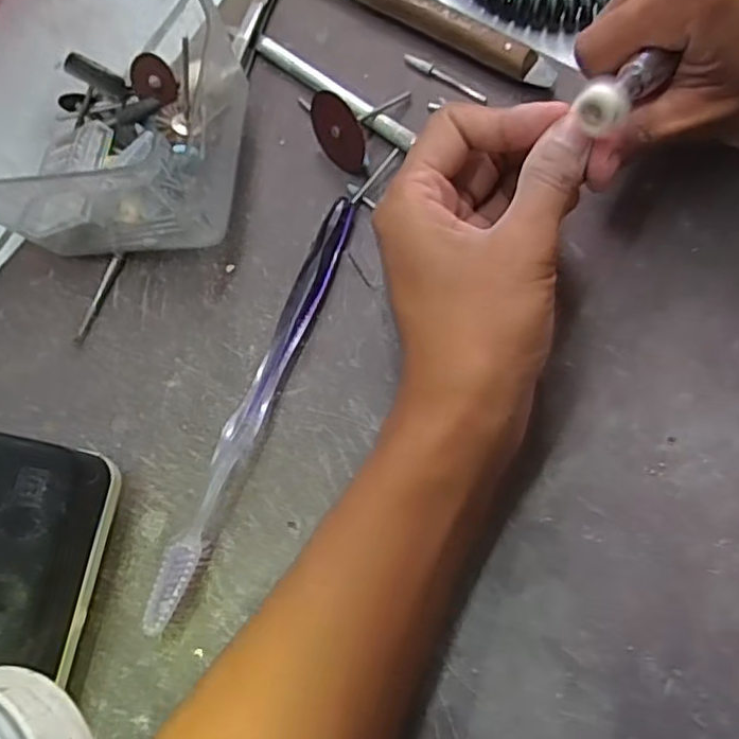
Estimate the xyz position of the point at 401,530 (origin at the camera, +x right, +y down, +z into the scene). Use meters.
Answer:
(0.010, 0.052, 0.214)

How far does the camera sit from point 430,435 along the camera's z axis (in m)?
0.22

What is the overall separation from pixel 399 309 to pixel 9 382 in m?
0.17

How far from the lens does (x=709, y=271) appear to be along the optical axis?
0.932 ft

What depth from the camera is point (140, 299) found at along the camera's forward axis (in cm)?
29.8

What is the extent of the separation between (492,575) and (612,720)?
2.67 inches

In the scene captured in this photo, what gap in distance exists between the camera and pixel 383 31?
32.7 cm

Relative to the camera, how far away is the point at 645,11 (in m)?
0.24

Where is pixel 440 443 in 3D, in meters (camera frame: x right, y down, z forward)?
(0.023, 0.024, 0.215)

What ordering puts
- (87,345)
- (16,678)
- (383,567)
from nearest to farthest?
(16,678), (383,567), (87,345)

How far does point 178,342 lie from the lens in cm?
29.0

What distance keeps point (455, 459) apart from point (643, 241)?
14.6cm

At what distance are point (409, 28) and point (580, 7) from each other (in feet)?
0.26

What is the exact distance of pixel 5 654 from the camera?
8.16 inches

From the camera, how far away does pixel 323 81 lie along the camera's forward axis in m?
0.32

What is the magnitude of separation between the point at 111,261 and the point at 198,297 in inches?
1.63

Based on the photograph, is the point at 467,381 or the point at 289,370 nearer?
the point at 467,381

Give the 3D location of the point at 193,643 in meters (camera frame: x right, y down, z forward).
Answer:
(-0.067, 0.105, 0.254)

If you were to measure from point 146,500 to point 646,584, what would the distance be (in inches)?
7.87

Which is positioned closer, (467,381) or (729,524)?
(467,381)

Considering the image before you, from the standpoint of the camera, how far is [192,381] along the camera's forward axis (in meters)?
0.28

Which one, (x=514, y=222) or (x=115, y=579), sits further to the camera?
(x=115, y=579)

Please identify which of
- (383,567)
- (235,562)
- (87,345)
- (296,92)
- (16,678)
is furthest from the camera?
(296,92)
